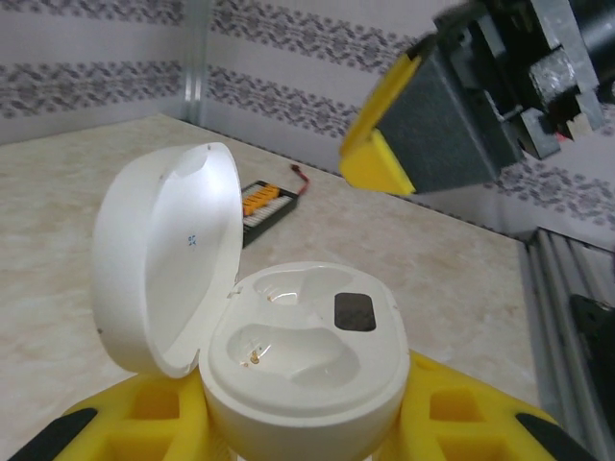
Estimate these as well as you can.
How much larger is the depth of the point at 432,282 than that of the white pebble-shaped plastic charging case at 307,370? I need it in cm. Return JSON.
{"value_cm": 37.2}
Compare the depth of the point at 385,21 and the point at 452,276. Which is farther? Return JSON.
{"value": "point at 385,21"}
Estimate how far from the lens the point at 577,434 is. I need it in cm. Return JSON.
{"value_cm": 30.0}
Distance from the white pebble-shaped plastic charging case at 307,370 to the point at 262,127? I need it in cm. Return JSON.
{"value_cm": 77.5}
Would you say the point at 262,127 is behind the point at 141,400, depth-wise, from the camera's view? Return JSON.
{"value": true}
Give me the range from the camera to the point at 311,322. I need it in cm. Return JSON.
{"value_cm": 7.6}
